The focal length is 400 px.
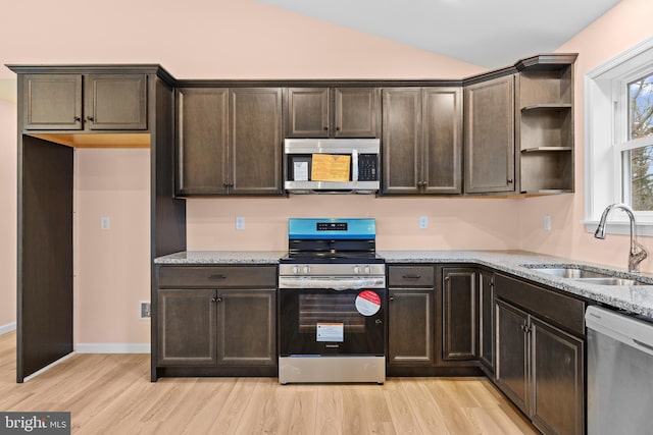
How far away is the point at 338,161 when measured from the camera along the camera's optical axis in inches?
124

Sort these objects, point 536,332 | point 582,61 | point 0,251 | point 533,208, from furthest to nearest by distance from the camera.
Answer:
point 0,251 → point 533,208 → point 582,61 → point 536,332

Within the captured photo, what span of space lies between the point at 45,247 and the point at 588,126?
4.04 metres

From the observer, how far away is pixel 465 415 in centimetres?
244

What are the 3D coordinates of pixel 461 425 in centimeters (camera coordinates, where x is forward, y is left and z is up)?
(232, -78, -119)

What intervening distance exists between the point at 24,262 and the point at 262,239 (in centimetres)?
174

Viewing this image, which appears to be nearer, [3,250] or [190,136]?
[190,136]

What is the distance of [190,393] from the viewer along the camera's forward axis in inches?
108

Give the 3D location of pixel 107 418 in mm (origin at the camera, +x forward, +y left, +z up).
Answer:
(2398, 1298, -1192)

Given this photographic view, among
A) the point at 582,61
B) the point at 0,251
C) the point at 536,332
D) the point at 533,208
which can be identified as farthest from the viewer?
the point at 0,251

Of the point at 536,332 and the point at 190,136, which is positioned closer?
the point at 536,332

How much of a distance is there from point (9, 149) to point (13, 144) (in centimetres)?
8

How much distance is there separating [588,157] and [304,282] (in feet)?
6.88

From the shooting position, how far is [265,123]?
3.21 meters

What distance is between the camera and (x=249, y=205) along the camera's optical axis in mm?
3545

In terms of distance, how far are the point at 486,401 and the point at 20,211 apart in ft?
11.3

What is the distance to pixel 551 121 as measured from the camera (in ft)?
9.77

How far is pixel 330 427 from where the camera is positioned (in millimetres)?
2299

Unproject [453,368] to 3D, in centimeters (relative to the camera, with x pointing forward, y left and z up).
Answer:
(301, -94, -112)

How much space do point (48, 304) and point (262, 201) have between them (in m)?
1.86

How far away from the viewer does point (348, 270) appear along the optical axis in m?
2.88

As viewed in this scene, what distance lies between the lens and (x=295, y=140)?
3.15m

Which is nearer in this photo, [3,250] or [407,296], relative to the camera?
[407,296]
